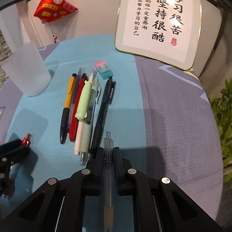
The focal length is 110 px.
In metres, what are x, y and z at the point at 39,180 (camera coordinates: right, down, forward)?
(-0.101, 0.086, 0.101)

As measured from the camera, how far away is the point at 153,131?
0.449ft

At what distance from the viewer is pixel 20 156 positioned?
100 millimetres

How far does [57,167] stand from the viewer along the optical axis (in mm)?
113

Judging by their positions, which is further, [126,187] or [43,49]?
[43,49]

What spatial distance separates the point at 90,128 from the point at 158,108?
3.92 inches

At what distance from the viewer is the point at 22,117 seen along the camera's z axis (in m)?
0.151

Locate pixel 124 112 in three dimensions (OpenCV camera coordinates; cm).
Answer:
(1.2, -0.6, 15.2)

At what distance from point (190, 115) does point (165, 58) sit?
0.453ft

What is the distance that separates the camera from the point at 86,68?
0.671ft

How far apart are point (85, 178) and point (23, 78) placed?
7.48 inches

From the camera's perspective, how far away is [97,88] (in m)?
0.169

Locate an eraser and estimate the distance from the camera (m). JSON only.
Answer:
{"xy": [104, 69], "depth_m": 0.184}

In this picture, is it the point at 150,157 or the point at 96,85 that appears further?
the point at 96,85

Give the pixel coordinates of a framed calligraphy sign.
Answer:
(158,26)

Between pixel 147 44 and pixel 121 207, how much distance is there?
11.45 inches

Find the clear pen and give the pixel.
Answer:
(108, 171)

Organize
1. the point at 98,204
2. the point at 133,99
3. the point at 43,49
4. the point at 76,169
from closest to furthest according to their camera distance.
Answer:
the point at 98,204 < the point at 76,169 < the point at 133,99 < the point at 43,49

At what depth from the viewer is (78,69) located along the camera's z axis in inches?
7.97

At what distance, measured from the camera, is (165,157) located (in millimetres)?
120
